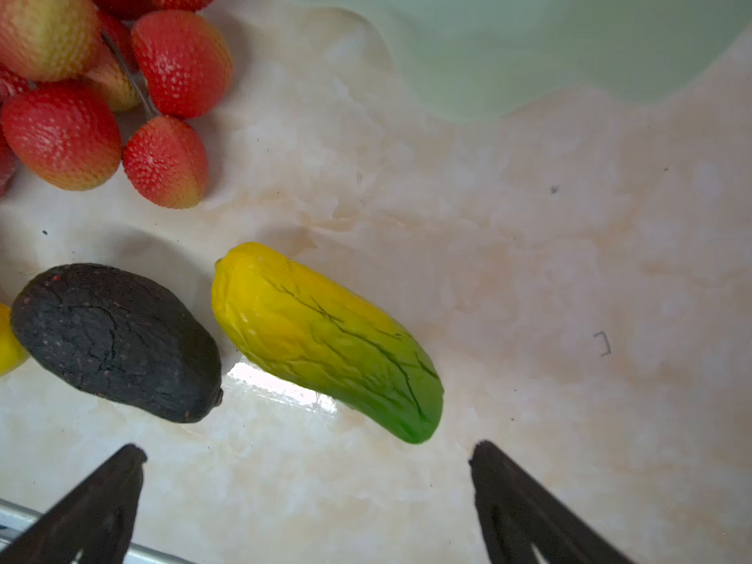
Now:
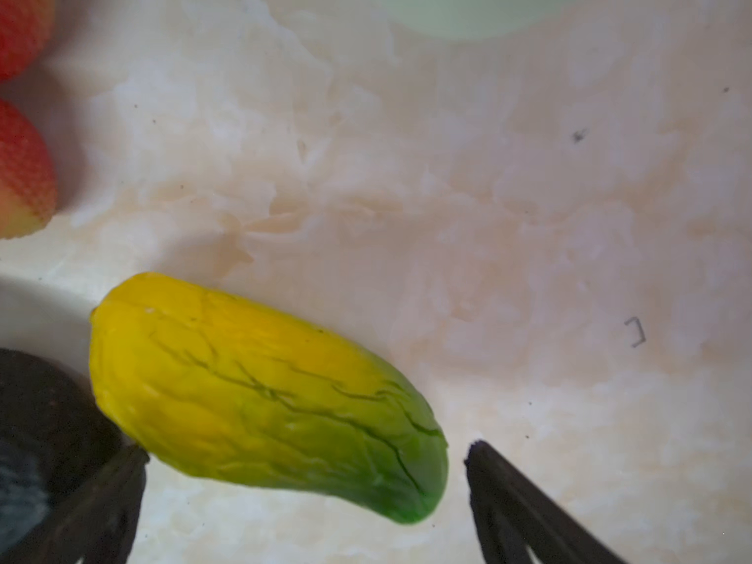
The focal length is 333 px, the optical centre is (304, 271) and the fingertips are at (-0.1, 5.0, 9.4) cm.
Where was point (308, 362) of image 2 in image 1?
[353, 306]
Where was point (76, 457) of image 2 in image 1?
[195, 349]
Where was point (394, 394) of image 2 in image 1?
[407, 338]
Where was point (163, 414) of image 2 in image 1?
[263, 320]
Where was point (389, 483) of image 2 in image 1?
[399, 399]
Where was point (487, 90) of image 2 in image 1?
[489, 152]
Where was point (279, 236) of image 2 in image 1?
[336, 233]
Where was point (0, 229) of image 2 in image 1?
[179, 200]
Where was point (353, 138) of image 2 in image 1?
[394, 174]
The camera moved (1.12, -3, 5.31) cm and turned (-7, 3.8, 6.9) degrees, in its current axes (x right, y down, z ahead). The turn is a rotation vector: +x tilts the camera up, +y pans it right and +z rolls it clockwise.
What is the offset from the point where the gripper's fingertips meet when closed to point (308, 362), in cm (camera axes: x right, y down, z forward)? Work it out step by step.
In image 1: (353, 306)
Lens distortion: small
With the camera's turn undone = (353, 306) rotated by (7, -3.8, -6.9) degrees = (332, 260)
Disparity in y = 260 - 362 = -102 px
Pixels from centre = 260 - 271 = -11 px
Depth = (focal length * move down - pixels from centre * move ahead) / disparity = (333 * (-3) - (-11) * 5.31) / (-102) = (-999 - (-58.41)) / (-102) = -940.59 / (-102) = 9.2 cm
Right of the camera = (x - centre x) * depth / focal length = (308 - 304) * 9.2 / 333 = 0.1 cm
Down from the camera = (y - centre y) * depth / focal length = (362 - 271) * 9.2 / 333 = 2.5 cm
Offset = (right, down, depth) - fingertips = (0.1, 2.5, 9.2) - (-0.1, 5.0, 9.4) = (0.2, -2.5, -0.2) cm
If I closed now, would that point be between the fingertips? no
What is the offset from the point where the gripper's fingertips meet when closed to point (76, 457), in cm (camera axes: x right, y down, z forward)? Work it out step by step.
In image 1: (195, 349)
Lens distortion: small
With the camera's turn undone = (195, 349) rotated by (7, -3.8, -6.9) degrees = (181, 322)
Disparity in y = 322 - 457 = -135 px
Pixels from centre = 322 - 271 = 51 px
Depth = (focal length * move down - pixels from centre * move ahead) / disparity = (333 * (-3) - 51 * 5.31) / (-135) = (-999 - 270.81) / (-135) = -1269.81 / (-135) = 9.4 cm
Right of the camera ≈ -6.5 cm
Down from the camera ≈ 4.9 cm
Offset = (right, down, depth) - fingertips = (-6.5, 4.9, 9.4) - (-0.1, 5.0, 9.4) = (-6.4, -0.1, 0.0) cm
If I closed now, would that point be between the fingertips? no
